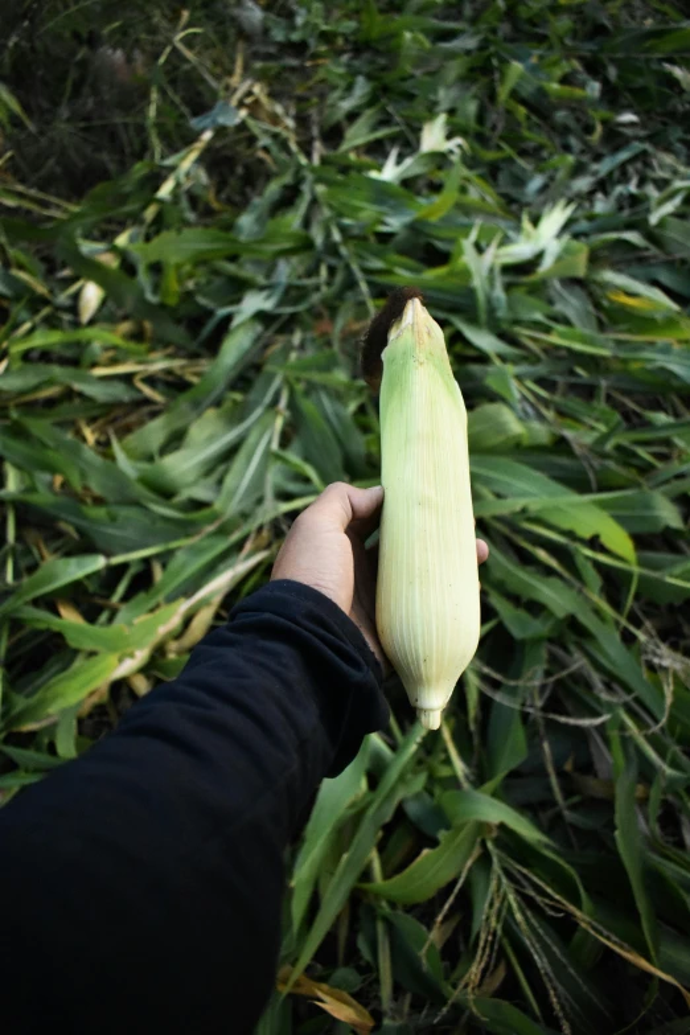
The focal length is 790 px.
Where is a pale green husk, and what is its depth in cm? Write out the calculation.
Position in the image: (424, 517)
Edges: (417, 299), (432, 727)
Span in pixels = sqrt((432 - 417)^2 + (727 - 299)^2) = 428 px
Actual span ≈ 24.0 cm
Distance from the camera = focal length * actual span / span in pixels = 790 * 24.0 / 428 = 44.3 cm
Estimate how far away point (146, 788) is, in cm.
30.8
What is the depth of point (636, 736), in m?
0.592
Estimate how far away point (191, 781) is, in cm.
31.8
